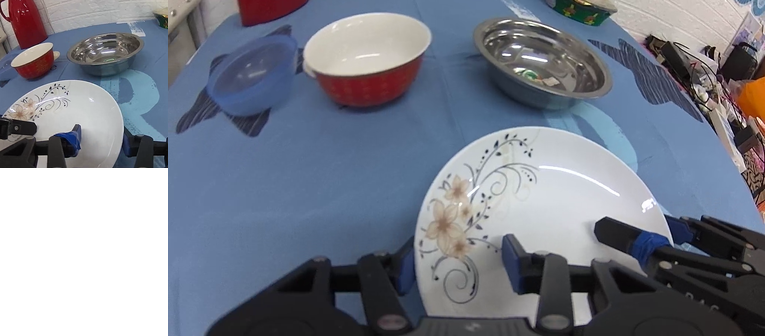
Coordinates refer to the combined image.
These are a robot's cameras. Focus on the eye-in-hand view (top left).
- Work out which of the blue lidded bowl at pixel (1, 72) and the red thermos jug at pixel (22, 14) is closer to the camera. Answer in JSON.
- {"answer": "blue lidded bowl"}
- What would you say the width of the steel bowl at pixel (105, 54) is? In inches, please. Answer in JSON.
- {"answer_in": 4.8}
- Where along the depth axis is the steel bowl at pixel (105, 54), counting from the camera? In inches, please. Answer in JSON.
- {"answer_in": 11.7}
